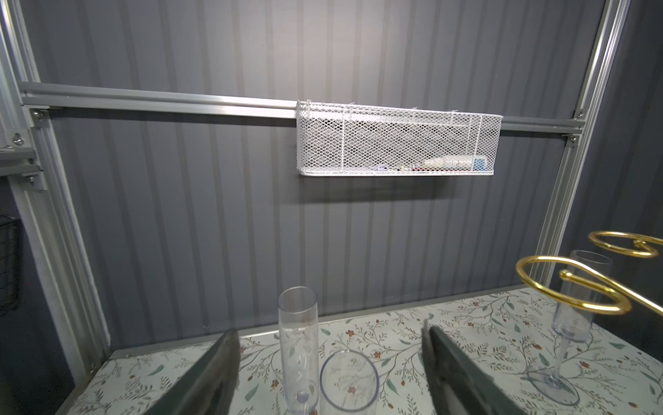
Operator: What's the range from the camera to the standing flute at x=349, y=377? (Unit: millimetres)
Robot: 190 millimetres
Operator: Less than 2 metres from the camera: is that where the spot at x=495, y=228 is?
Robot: Yes
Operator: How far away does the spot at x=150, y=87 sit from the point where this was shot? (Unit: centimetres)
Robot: 40.8 centimetres
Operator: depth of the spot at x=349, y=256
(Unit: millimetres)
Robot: 589 millimetres
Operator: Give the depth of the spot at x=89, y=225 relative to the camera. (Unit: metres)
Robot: 0.437 metres
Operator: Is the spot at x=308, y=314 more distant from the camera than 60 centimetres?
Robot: No
